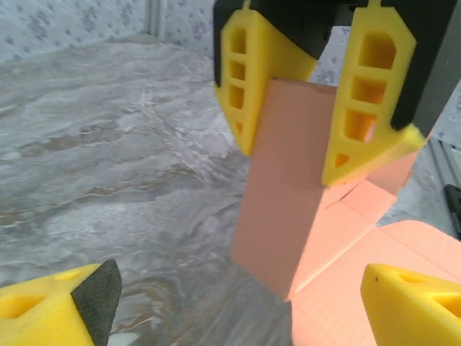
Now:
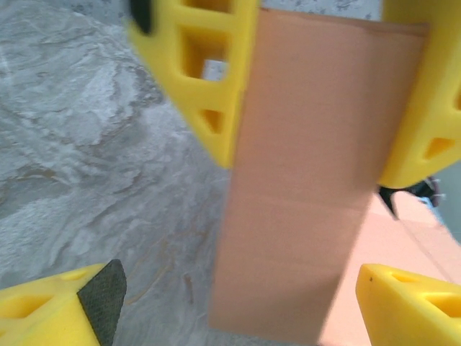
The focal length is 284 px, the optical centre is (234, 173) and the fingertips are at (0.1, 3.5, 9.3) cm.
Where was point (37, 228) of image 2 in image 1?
[181, 207]
